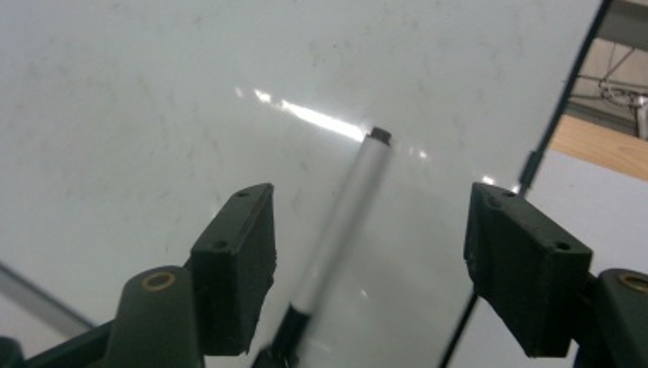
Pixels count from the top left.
> What depth would a depth sensor at the camera report for the marker located at (344, 225)? Use cm. Leave out the unit.
14.9
> Find the distance between the surface at (293, 182) and the camera. Use cm. Leave out the unit.
15.7
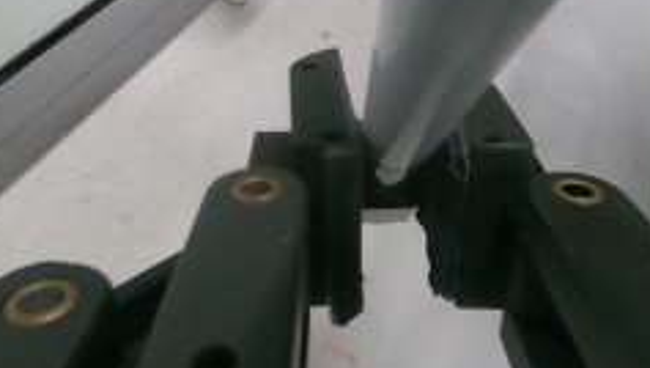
> What depth would a depth sensor at the camera report for the surface at (311, 182)? Use cm. Leave out the unit.
8.8
> Find the distance between the surface at (141, 70) and the camera. Use cm. Leave out the unit.
18.2
